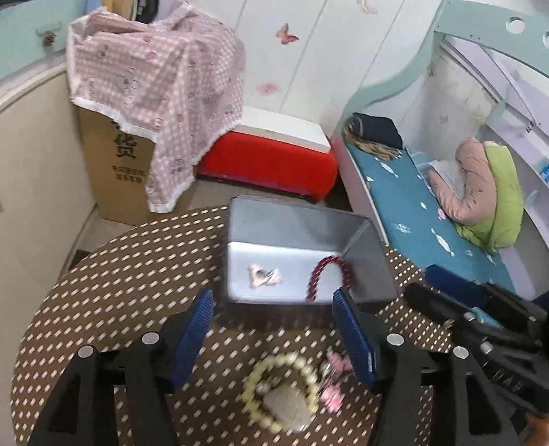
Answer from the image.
Query: How far away does the surface at (320, 338) sit from the point where this was shot? Answer in centimetres. Digits only.
Result: 20.5
Query: Give me the range from the camera to the surface at (384, 304). Answer in centimetres. Digits only.
Result: 17.7
Query: The bench at (267, 160) vs the grey tin at (296, 239): is the first one nearer the camera? Return a boolean.
Result: false
Query: I'd like to know which is nearer the camera: the bed at (408, 201) or the surface at (360, 155).
Result: bed at (408, 201)
Query: Kindly provide the distance between the grey tin at (296, 239) and the surface at (384, 304). Answer in centimetres. Digits only.
Result: 11.2
